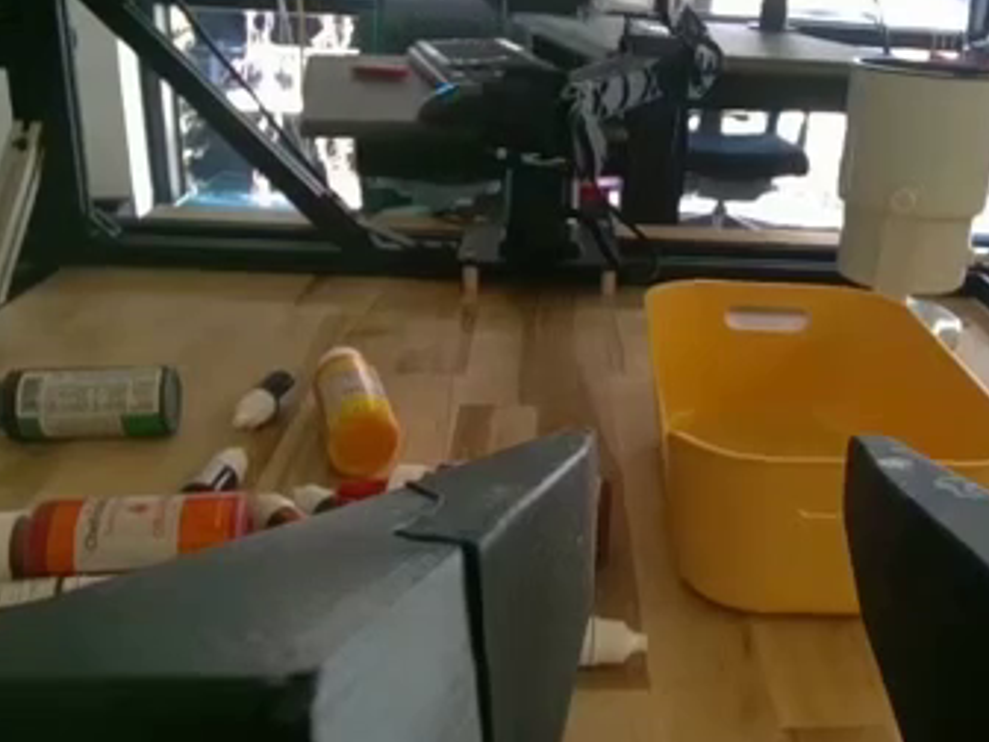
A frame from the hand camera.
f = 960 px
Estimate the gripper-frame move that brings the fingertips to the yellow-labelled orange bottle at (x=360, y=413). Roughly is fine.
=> left by 6 in, down by 6 in and forward by 12 in
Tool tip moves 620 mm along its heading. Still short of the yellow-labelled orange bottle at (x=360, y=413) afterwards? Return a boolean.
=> false
